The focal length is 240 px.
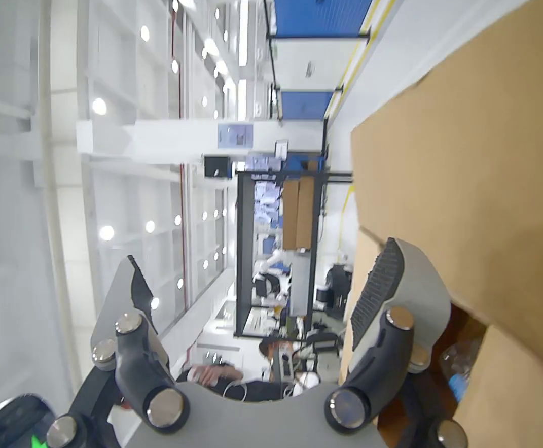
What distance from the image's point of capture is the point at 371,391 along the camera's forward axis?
6.3cm

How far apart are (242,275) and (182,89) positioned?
17.423ft

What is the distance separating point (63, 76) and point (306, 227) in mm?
3858

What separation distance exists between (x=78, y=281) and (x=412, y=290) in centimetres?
476.0

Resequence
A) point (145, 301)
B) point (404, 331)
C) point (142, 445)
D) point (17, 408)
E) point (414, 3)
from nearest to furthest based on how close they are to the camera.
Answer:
point (142, 445) < point (404, 331) < point (145, 301) < point (17, 408) < point (414, 3)

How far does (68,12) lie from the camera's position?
9.014ft

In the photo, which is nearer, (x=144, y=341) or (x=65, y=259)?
(x=144, y=341)

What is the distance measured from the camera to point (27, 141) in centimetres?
307.0

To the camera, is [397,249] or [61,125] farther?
[61,125]

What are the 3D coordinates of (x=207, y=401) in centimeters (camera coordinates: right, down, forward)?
(-1.6, 4.4, 5.9)

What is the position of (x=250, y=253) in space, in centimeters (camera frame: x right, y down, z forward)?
(-10.7, 15.8, 119.0)

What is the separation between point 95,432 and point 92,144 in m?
3.95

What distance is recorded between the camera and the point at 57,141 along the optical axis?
3.17m

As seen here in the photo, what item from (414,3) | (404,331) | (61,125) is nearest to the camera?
(404,331)

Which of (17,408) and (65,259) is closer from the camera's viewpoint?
(17,408)

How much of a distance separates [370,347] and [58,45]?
175.87 inches

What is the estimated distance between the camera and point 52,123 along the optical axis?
3.11m

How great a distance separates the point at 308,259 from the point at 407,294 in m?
0.99

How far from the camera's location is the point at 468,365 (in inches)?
10.07

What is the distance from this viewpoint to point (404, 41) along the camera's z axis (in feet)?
5.97

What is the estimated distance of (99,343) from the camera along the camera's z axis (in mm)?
76

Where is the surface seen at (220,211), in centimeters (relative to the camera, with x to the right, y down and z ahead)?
(-136.8, -24.5, 654.7)

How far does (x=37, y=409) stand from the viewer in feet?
1.47
